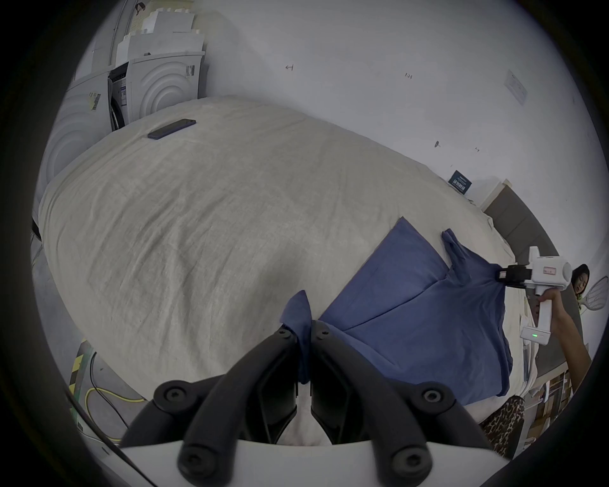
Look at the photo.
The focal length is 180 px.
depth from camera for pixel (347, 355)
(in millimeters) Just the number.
69
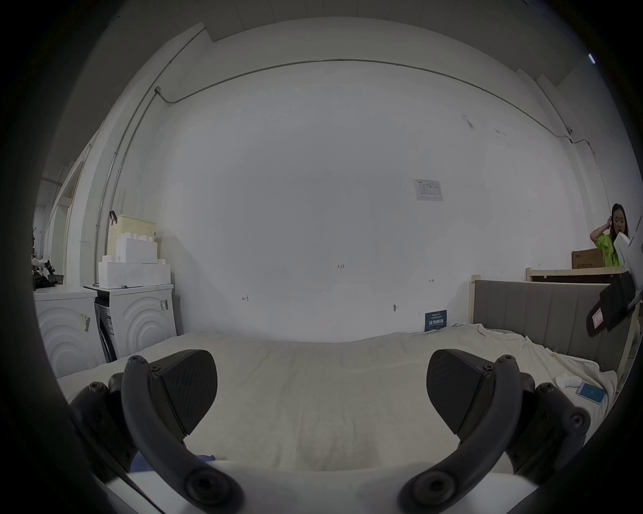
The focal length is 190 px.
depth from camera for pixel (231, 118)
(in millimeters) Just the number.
1299
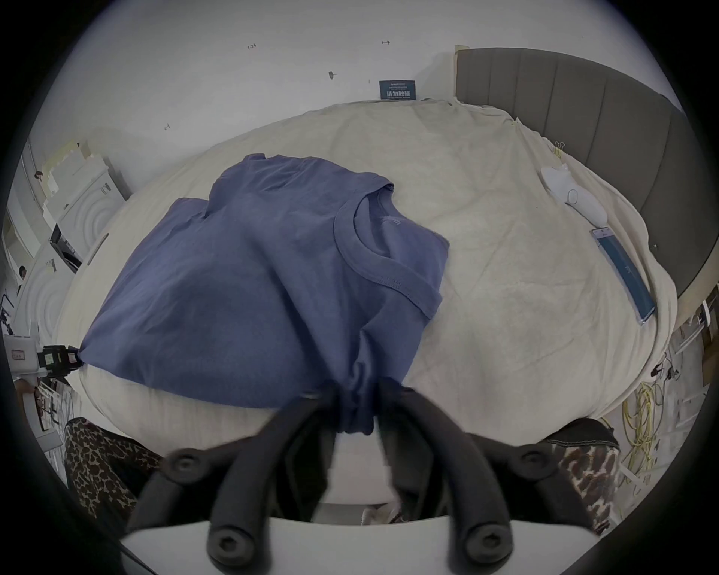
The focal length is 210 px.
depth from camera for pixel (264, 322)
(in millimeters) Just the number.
171
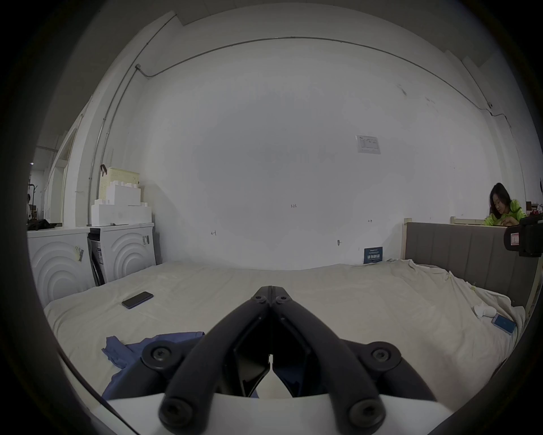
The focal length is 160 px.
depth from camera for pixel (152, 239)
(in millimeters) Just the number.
1171
